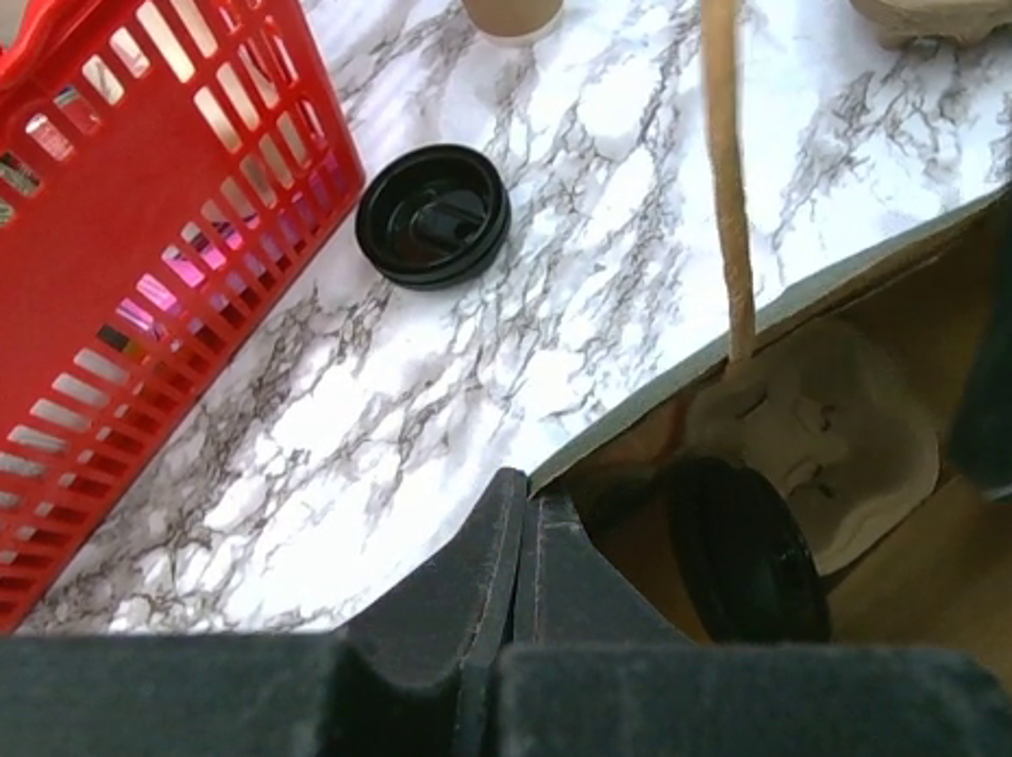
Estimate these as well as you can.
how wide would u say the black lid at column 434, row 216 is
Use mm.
88 mm
